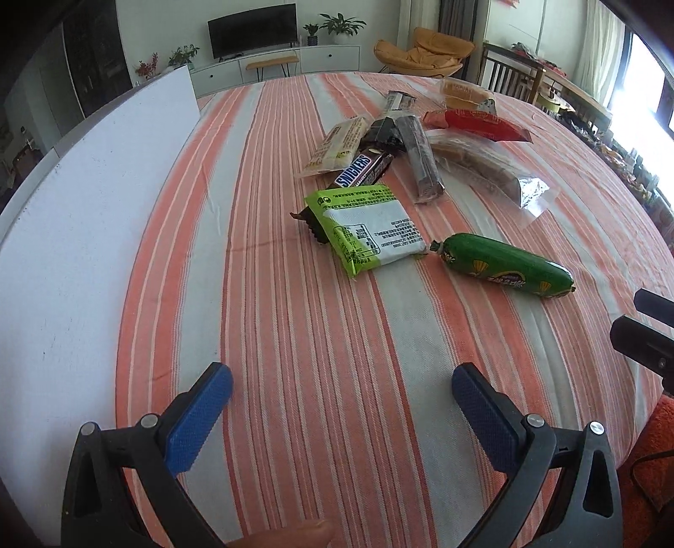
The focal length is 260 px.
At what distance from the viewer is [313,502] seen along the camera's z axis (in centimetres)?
8.0

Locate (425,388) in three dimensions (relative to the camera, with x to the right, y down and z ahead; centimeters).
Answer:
(3.8, 4.5, 10.7)

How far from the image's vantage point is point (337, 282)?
13.7cm

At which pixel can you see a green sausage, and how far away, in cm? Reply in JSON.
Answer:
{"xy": [506, 264], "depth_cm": 12.2}

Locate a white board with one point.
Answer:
[84, 202]

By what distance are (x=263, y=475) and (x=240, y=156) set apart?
0.815ft

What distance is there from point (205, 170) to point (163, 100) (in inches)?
4.46

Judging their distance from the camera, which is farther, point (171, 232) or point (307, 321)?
point (171, 232)

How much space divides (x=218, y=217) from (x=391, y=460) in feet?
0.590

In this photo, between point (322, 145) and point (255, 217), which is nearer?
point (255, 217)

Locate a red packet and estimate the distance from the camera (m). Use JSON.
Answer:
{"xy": [480, 122], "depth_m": 0.218}

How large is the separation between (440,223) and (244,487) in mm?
187

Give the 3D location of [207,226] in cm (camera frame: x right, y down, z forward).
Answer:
(-9.3, -4.4, 16.1)

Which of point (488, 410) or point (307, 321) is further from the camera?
point (307, 321)

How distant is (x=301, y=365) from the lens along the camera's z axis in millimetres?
113

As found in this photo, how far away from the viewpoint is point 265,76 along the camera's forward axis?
5.911 feet

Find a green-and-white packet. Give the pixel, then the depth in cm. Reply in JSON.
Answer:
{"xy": [367, 228], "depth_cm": 13.2}

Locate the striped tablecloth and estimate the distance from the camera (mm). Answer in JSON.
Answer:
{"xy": [295, 337], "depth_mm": 120}

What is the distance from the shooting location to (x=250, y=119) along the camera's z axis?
0.265 m

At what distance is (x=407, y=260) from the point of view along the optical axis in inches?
5.66

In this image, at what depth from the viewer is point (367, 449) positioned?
94 millimetres

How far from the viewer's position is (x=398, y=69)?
1343mm
